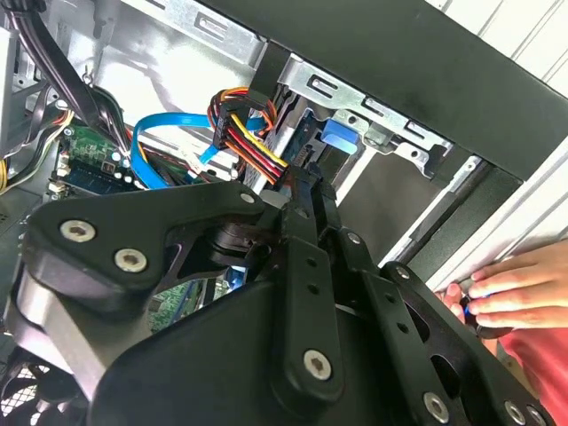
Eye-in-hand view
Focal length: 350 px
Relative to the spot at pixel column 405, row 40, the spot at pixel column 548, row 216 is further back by twenty-six centimetres.
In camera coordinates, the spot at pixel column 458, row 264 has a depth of forty-three centimetres.
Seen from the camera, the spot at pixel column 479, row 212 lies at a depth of seventeen centimetres.
